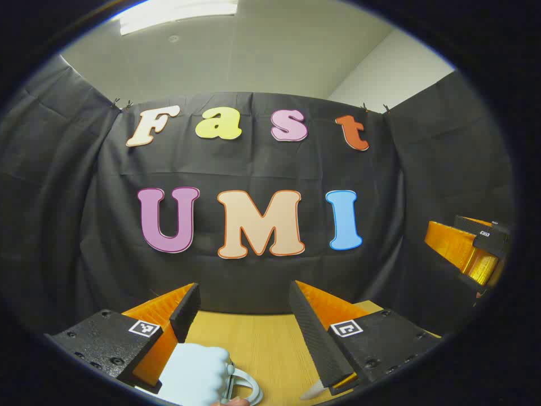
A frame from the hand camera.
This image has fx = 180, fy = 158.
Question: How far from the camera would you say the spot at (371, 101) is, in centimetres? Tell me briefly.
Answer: Around 127.5 centimetres.

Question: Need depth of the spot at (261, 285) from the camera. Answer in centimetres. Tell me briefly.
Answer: Looks like 64.3 centimetres.

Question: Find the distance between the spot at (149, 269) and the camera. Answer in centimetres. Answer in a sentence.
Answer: I'd say 59.8 centimetres.

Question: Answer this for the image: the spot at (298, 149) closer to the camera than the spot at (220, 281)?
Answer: No

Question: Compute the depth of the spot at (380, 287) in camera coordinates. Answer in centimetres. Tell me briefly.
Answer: Around 65.5 centimetres.

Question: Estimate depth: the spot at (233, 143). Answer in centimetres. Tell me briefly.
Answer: Looks like 73.6 centimetres.

